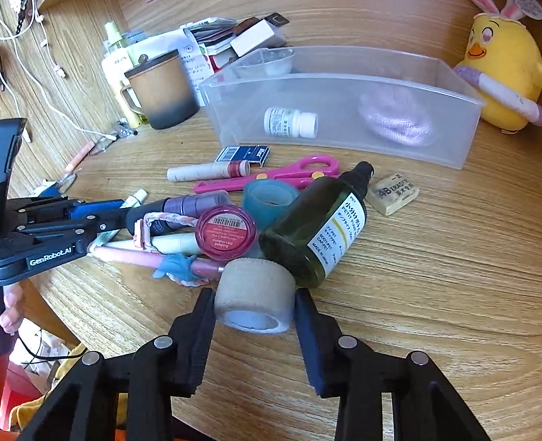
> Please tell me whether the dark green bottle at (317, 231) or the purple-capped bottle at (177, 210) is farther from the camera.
the purple-capped bottle
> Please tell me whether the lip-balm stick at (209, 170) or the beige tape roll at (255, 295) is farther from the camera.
the lip-balm stick
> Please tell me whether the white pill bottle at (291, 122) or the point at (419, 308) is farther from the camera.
the white pill bottle at (291, 122)
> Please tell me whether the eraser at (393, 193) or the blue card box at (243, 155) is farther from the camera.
the blue card box
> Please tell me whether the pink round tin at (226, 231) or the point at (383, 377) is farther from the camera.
the pink round tin at (226, 231)
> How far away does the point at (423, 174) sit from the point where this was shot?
18.3 centimeters
